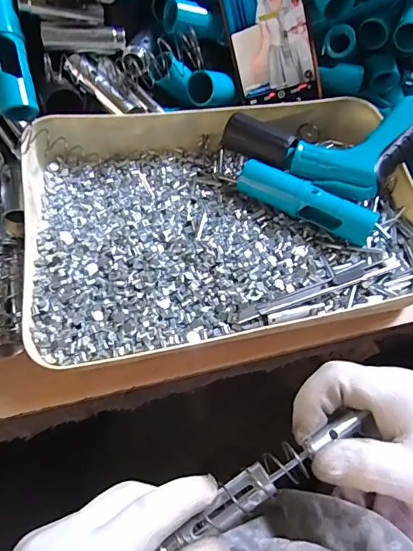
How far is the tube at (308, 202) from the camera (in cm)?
35.9
